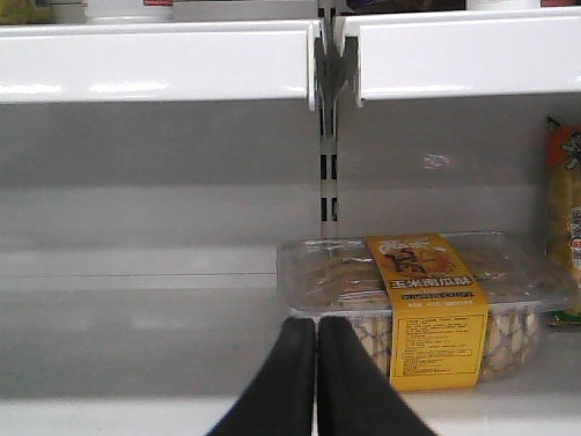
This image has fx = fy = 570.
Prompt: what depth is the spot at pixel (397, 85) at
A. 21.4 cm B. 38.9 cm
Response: A

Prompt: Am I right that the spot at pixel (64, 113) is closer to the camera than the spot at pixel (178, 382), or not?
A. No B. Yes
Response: A

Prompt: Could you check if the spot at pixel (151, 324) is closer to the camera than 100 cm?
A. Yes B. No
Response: A

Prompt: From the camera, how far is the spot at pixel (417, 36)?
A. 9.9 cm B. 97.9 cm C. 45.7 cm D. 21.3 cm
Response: D

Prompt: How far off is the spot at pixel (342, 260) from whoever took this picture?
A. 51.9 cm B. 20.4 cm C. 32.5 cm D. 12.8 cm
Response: A

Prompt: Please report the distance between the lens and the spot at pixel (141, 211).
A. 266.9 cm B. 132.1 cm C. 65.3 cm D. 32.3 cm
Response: C

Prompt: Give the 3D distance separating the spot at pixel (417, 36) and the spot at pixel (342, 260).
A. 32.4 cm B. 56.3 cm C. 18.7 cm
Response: A

